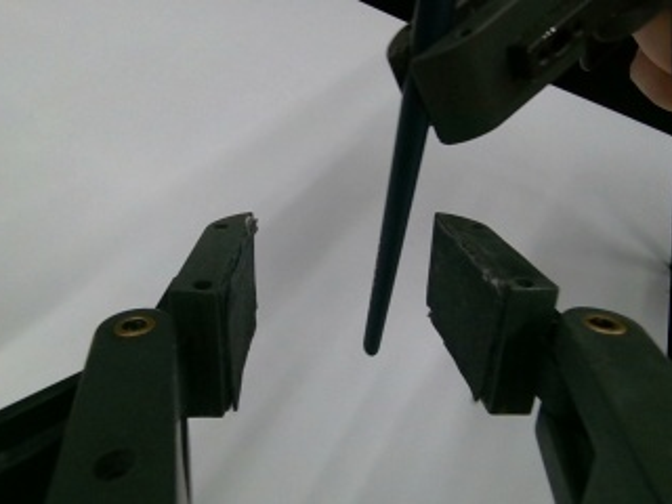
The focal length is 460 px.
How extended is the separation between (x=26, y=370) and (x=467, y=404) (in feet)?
0.576

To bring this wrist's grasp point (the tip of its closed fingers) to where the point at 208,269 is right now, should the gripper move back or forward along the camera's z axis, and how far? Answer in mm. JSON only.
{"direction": "back", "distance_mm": 29}

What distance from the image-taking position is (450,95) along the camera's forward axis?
0.332 ft

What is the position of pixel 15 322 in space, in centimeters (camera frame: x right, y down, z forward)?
(-12.6, 2.8, 17.2)

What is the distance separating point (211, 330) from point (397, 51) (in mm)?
76

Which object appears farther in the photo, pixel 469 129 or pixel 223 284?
pixel 469 129

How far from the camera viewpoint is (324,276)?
0.224 m

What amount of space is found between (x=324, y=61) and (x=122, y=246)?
232 mm

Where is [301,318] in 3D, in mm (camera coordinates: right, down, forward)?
(-16, 30, 205)

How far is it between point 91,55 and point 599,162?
1.226ft

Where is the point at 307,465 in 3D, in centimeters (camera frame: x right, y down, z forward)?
(-1.1, 7.8, 16.6)

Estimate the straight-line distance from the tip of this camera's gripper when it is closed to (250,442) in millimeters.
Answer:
94

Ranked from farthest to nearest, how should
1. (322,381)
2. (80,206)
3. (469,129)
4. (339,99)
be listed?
(339,99)
(80,206)
(322,381)
(469,129)

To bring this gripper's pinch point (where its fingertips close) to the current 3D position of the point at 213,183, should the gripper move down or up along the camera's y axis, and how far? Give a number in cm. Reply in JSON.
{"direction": "up", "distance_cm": 3.9}

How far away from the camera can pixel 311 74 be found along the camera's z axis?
34.4cm

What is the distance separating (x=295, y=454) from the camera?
167mm

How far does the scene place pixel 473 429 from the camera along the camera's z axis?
191 millimetres

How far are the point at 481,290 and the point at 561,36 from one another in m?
0.064

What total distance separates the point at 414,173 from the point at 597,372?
64 mm

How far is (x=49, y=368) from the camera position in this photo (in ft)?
0.540

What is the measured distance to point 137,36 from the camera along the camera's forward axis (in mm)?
323

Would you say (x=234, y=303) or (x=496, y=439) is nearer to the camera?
(x=234, y=303)

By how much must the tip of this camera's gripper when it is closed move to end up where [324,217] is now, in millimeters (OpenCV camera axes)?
(-11, -21, 137)

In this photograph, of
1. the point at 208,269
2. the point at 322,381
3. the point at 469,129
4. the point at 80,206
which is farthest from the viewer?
the point at 80,206

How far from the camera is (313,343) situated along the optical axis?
19.9cm

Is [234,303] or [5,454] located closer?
[5,454]

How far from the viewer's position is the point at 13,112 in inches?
9.67
